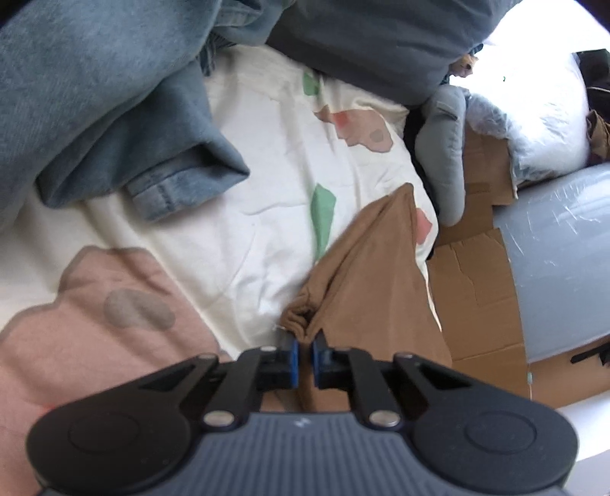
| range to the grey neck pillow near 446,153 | 41.4 cm |
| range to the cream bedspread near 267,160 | 20.7 cm |
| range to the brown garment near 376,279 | 26.6 cm |
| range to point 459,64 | 40.3 cm |
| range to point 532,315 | 51.6 cm |
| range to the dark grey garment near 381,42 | 27.7 cm |
